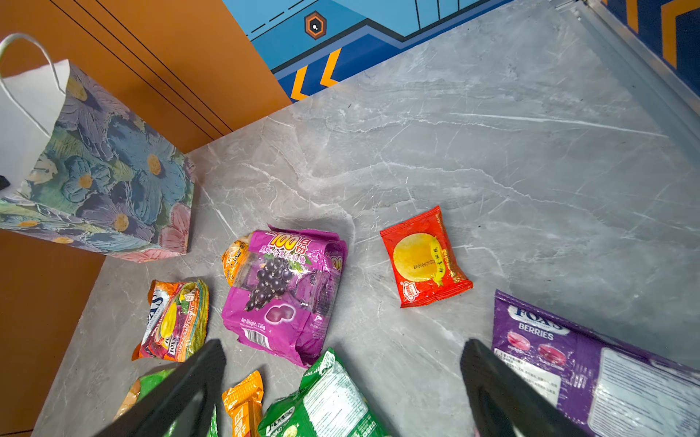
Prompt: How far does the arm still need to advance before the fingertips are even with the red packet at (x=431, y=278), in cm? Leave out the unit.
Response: 16.5

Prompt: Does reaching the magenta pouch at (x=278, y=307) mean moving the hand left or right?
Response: left

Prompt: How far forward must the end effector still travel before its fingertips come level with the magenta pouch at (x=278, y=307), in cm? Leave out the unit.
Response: 16.6

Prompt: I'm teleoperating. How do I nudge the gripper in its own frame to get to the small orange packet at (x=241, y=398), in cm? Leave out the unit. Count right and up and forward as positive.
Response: (-13.8, -27.0, 13.0)

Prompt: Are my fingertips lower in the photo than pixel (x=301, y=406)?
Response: no

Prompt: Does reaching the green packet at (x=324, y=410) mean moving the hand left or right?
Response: left

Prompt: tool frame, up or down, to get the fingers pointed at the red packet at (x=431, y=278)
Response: down

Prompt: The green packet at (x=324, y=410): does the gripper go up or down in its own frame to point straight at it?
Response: down

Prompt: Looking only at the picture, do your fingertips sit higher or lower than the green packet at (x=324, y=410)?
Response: higher

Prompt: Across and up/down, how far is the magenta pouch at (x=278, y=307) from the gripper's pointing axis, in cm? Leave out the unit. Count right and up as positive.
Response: (-8.3, -15.0)

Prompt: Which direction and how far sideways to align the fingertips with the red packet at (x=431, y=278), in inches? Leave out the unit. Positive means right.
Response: 4.1

